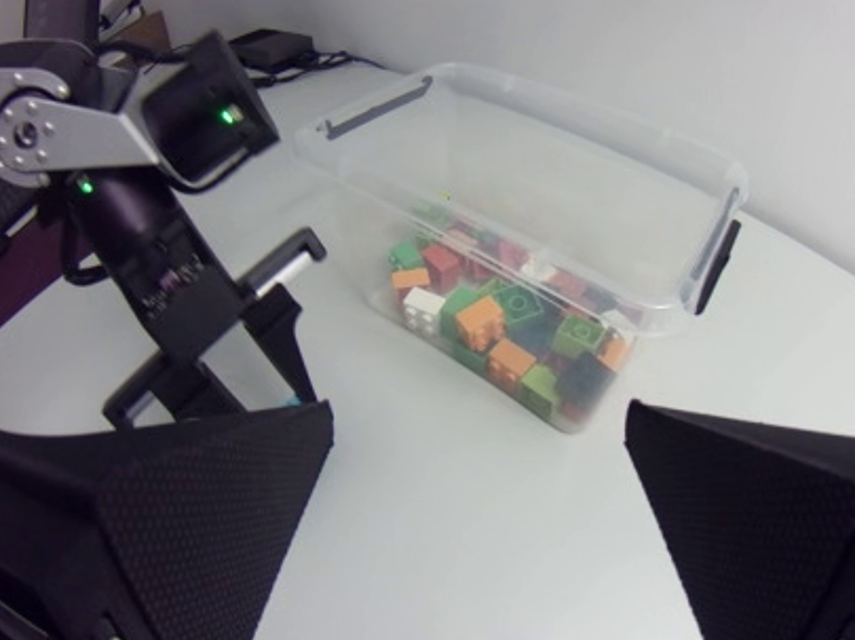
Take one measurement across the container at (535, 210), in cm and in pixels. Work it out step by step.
Real span: about 22.8 cm
Edges: (423, 338), (578, 99)
Span in the image = sqrt((578 - 423)^2 + (338 - 99)^2) = 285 px
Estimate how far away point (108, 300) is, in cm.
42.2
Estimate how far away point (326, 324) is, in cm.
41.5
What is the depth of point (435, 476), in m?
0.322
